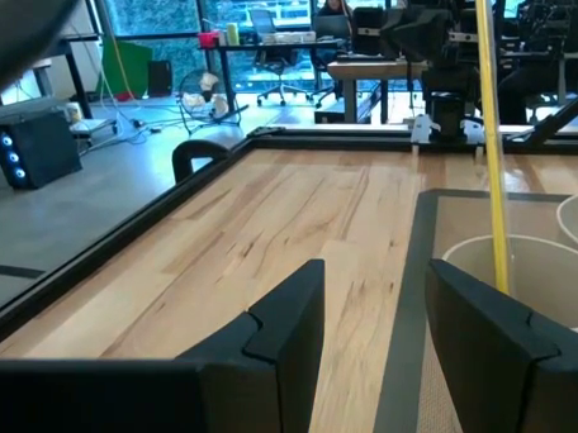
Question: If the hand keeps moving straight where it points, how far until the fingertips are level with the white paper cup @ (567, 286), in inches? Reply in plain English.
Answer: About 3.8 inches, forward only.

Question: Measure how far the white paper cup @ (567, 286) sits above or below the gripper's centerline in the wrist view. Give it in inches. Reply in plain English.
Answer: Around 2.3 inches down, I think.

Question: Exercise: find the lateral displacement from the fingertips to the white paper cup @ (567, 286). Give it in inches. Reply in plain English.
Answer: Best guess: 4.4 inches to the right.

